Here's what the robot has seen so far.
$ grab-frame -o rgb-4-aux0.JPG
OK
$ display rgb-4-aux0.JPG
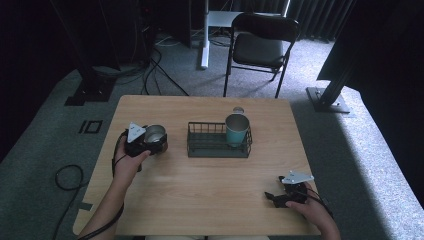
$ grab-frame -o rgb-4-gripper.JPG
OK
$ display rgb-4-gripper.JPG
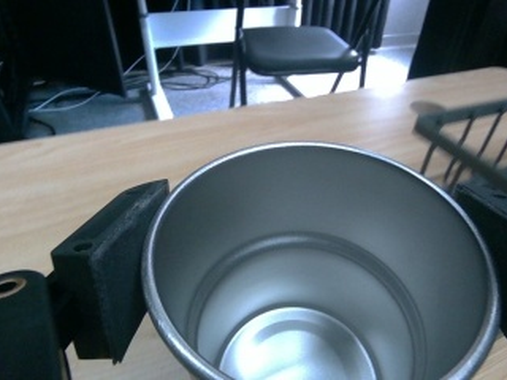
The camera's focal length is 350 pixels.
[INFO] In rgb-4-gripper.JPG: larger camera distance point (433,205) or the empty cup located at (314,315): empty cup located at (314,315)
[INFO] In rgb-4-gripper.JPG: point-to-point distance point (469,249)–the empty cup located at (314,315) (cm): 5.6
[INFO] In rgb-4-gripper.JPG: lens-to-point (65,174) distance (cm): 31.1
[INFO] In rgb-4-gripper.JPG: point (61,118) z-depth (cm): 165.7
